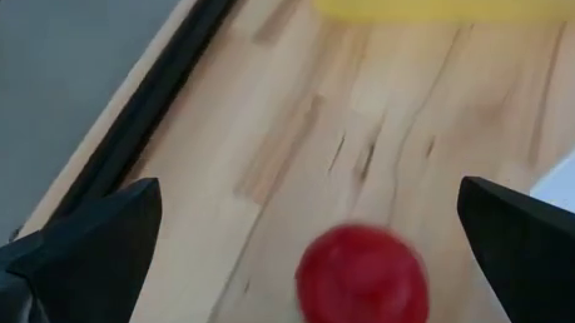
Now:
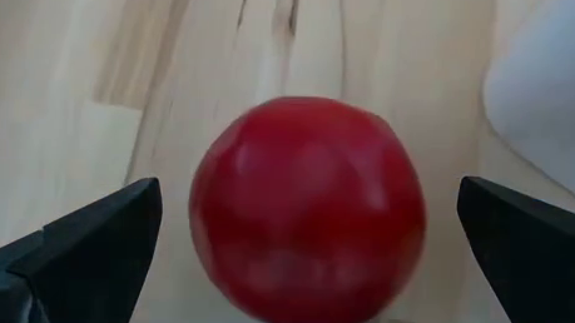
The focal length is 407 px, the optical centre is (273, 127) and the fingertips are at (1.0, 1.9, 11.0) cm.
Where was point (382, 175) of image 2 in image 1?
[409, 280]
